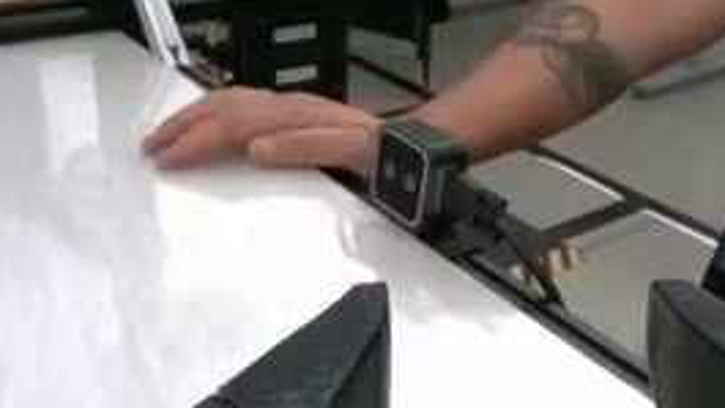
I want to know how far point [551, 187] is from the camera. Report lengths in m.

1.982 m

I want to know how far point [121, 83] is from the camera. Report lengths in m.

0.634 m

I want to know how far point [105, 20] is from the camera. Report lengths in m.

0.732 m

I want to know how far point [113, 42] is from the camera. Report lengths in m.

0.717 m

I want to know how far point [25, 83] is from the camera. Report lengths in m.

0.625 m

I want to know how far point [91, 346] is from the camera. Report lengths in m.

0.362 m

